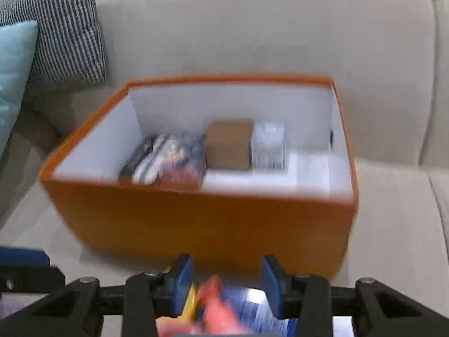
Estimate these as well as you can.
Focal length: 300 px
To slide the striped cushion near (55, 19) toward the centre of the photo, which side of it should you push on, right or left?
Left
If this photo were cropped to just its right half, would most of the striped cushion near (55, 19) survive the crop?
No
